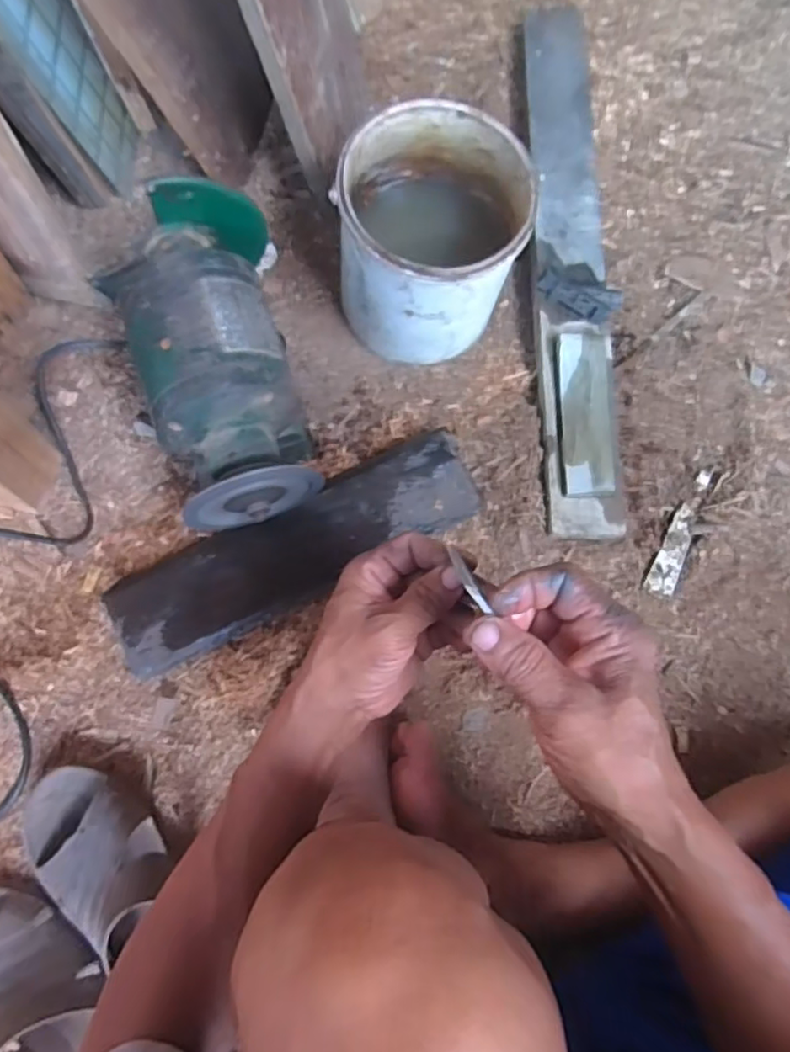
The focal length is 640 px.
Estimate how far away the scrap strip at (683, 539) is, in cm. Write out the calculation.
Edges: (708, 468), (655, 595)
Physical span ≈ 14.8 cm
Span in the image = √((708 − 655)² + (595 − 468)²) = 138 px
Depth = focal length × physical span / span in the image = 640 × 14.8 / 138 = 68.6 cm
